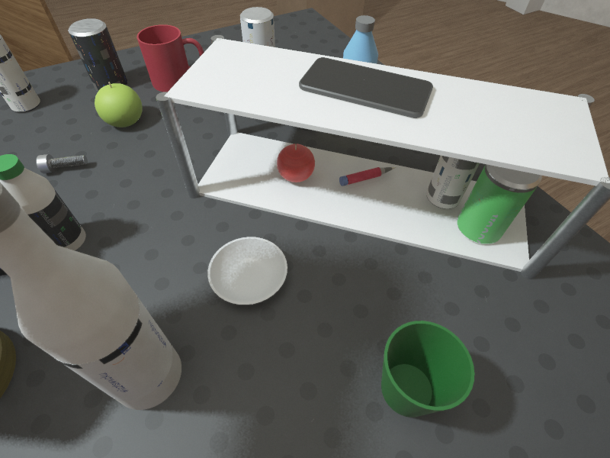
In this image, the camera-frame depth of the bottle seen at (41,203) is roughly 0.467 meters.
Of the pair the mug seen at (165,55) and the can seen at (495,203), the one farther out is the mug.
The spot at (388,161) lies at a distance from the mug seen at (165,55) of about 0.470 meters.
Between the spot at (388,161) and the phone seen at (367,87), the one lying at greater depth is the spot at (388,161).
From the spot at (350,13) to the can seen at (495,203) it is 2.323 meters.
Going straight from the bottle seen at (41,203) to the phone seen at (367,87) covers 0.430 meters.
